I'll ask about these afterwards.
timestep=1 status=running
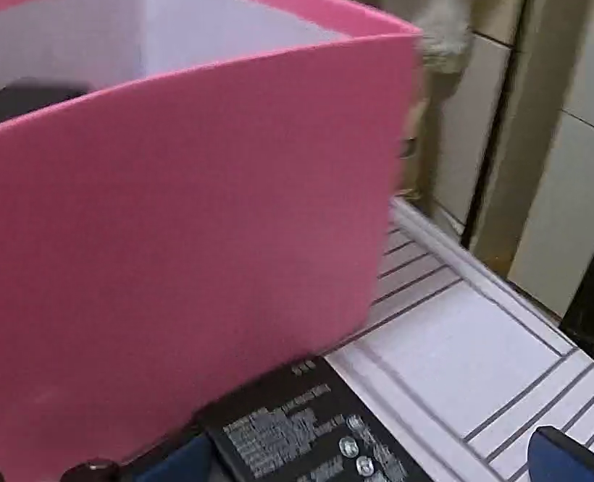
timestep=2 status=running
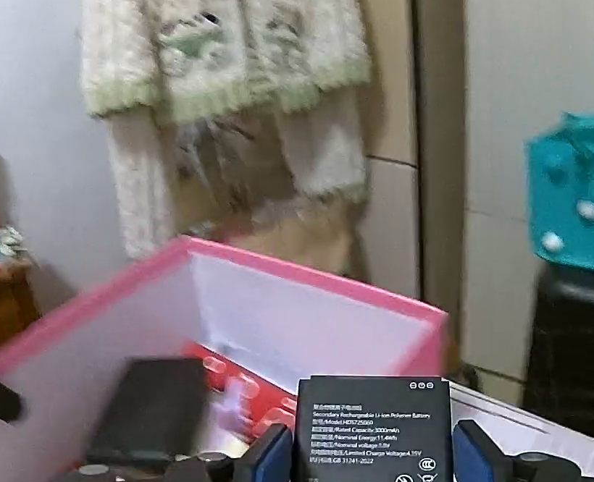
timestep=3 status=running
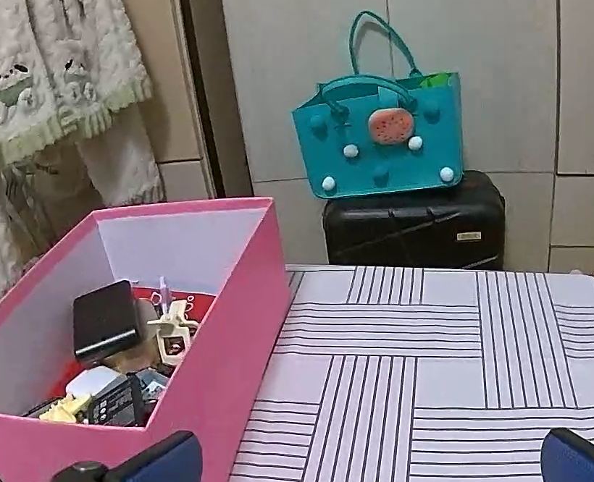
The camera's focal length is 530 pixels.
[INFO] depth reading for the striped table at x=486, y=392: 38.8 centimetres.
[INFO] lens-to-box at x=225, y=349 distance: 36.1 centimetres.
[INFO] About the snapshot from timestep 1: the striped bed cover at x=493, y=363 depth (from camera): 19.1 centimetres.
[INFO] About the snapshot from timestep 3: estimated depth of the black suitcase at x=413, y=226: 100.8 centimetres.
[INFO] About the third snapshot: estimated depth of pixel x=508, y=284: 51.3 centimetres.
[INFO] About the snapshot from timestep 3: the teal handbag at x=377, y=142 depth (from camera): 97.2 centimetres.
